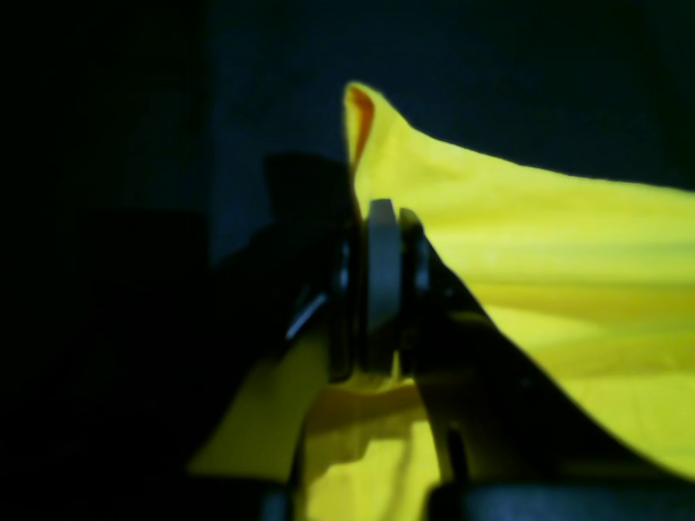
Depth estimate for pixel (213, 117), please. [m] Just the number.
0.183

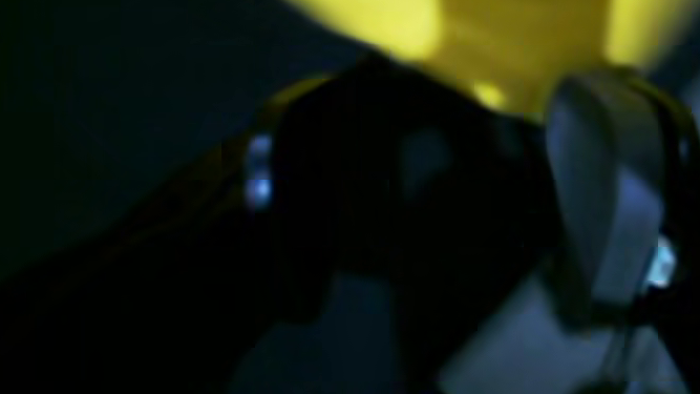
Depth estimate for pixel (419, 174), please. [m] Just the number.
0.167

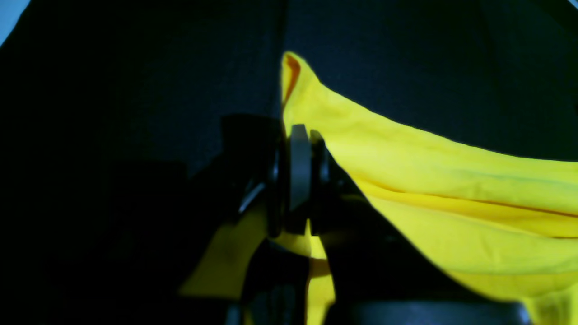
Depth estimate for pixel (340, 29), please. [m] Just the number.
0.271

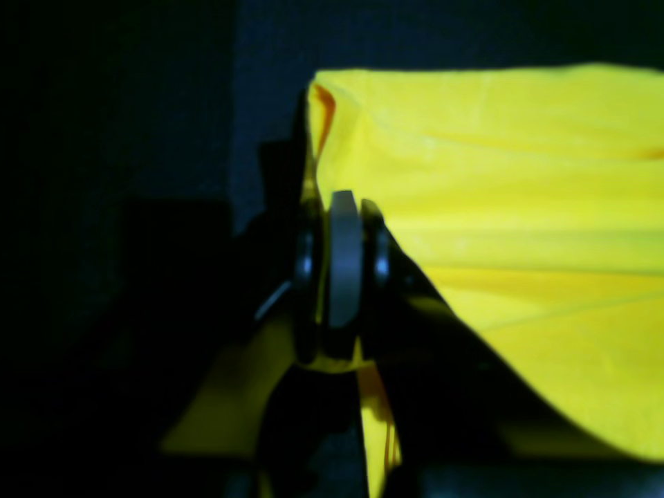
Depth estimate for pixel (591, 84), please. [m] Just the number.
0.175

